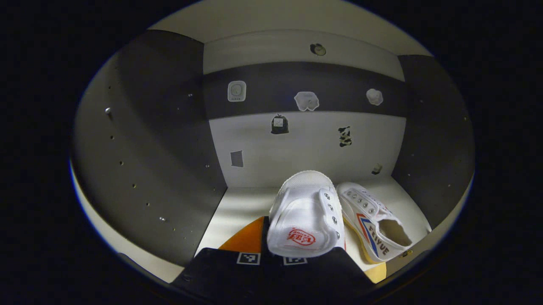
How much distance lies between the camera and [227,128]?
270mm

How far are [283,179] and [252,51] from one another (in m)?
0.322

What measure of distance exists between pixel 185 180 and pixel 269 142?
177mm

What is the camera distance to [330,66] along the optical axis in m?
0.182

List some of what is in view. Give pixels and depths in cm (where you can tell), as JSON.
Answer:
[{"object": "grey shelf", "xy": [237, 208], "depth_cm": 26.8}, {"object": "white canvas shoe", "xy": [305, 212]}]

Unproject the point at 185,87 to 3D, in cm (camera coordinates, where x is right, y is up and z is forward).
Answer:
(-14.7, 13.1, 17.4)

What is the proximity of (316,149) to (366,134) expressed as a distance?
11.5cm

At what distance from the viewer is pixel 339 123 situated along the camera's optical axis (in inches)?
8.97

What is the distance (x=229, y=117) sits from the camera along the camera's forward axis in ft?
0.849

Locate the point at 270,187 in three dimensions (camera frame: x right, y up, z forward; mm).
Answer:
(-1, -96, 325)

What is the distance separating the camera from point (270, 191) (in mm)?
317

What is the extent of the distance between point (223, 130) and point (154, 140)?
162 millimetres

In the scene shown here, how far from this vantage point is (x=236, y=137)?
10.93 inches

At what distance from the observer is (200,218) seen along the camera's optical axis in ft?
0.661

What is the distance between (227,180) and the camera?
33.6cm

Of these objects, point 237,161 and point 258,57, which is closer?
point 258,57

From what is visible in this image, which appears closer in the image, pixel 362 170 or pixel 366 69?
pixel 366 69

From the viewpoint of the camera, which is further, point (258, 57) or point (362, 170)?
point (362, 170)
